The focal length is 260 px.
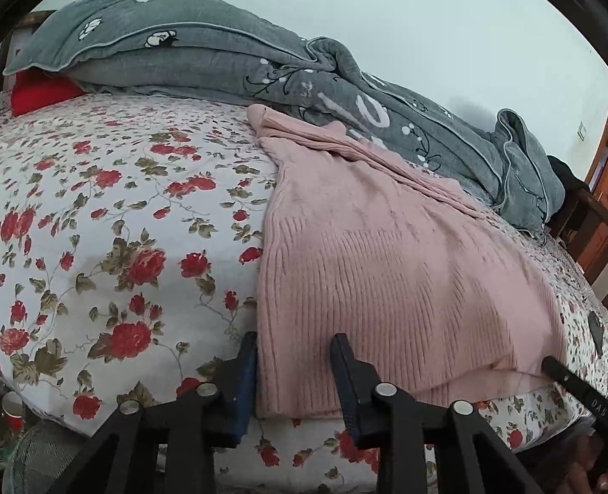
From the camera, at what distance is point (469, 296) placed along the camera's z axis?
0.467 feet

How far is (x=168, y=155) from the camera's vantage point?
0.18 meters

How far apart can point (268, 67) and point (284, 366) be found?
59.3 centimetres

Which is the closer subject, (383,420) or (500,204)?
(383,420)

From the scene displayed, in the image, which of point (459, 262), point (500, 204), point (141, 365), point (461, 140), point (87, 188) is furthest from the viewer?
point (500, 204)

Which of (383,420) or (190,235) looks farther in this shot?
(190,235)

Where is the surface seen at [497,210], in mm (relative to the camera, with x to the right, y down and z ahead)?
(581, -127, 628)

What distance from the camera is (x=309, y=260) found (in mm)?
133

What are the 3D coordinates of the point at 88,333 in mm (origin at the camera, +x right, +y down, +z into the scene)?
(-106, 39, 91)

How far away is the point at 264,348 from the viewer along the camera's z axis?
0.10m

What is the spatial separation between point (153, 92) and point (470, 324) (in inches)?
28.21

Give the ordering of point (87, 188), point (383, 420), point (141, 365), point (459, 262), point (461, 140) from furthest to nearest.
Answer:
point (461, 140) > point (459, 262) > point (87, 188) > point (141, 365) > point (383, 420)

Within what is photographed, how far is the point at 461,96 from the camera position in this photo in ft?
2.52

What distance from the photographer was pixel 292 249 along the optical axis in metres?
0.14

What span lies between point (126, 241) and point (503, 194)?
33.57 inches

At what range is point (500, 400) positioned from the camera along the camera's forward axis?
0.431ft

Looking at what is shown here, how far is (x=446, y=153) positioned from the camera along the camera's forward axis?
576mm

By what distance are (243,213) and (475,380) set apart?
183 mm

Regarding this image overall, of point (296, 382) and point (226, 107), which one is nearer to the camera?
point (296, 382)

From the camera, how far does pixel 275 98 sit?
20.66 inches

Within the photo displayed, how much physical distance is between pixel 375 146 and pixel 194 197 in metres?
0.46

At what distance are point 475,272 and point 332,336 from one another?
131mm

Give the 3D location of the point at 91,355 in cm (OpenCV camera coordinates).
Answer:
(-9.9, 4.8, 8.4)
